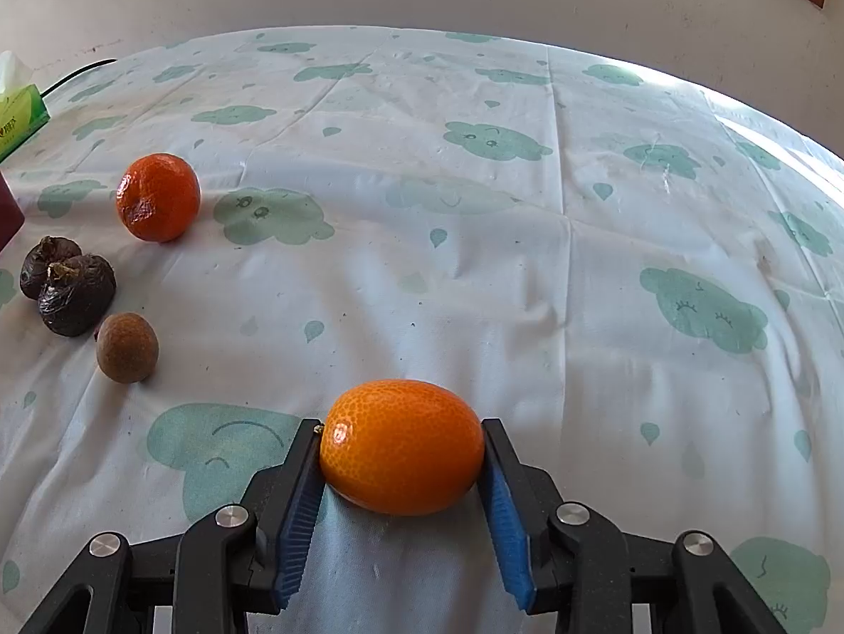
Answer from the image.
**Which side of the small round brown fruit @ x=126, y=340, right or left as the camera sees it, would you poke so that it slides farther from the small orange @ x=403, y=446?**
right

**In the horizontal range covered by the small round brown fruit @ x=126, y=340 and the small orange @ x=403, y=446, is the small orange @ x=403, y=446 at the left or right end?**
right

